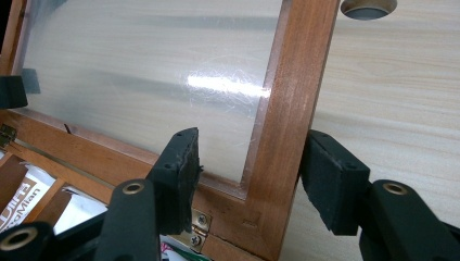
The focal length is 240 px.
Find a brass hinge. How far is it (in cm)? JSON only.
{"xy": [192, 239], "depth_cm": 8.6}
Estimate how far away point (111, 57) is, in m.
0.306
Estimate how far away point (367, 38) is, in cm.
21.2
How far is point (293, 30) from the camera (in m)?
0.093
